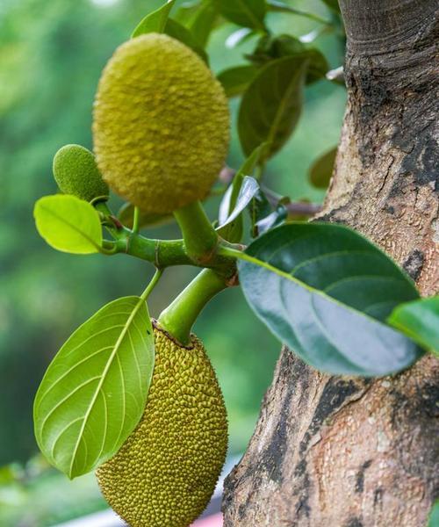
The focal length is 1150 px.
The longest side of the jackfruit @ (x=170, y=442) is approximately 137 mm.
The real-world width of the jackfruit stem @ (x=190, y=305) is close to 20 mm.
The small green fruit bud is roughly 31 mm across.
The leaf midrib @ (x=104, y=379) is approximately 3 mm in width.
The small green fruit bud sits 793 mm from the camera.
Seen from the camera, the jackfruit @ (x=170, y=442) lies at a depth of 807 mm.
